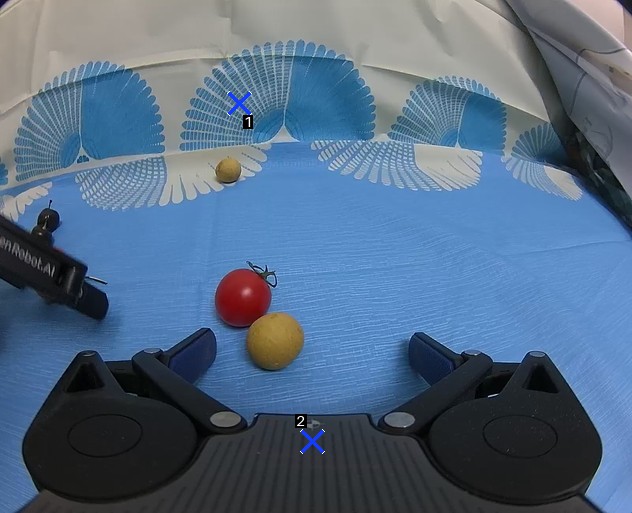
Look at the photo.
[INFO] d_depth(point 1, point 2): 29.0 cm
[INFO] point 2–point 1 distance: 39.4 cm
